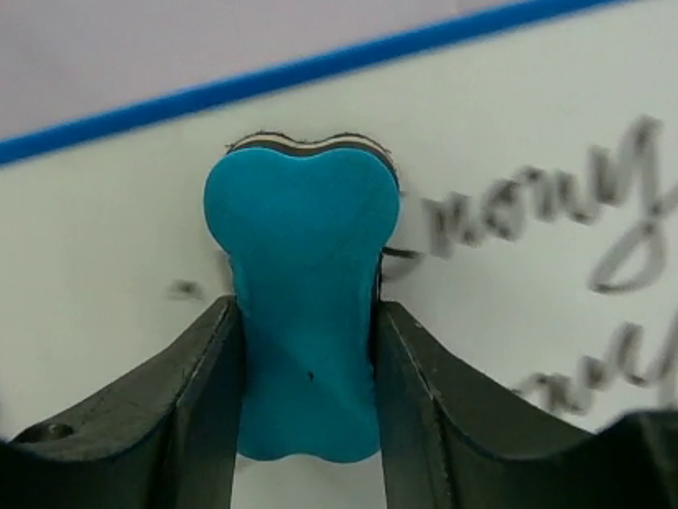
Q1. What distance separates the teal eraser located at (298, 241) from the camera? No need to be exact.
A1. 125 mm.

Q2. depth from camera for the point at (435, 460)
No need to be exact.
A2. 70 mm.

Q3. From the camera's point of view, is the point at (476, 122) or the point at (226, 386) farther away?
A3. The point at (476, 122).

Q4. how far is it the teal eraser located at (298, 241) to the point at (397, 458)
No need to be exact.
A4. 44 mm.

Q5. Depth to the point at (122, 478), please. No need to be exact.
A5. 57 mm.

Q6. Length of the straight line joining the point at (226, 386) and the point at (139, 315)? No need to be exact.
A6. 53 mm.

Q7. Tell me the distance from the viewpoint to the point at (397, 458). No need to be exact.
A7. 101 mm.

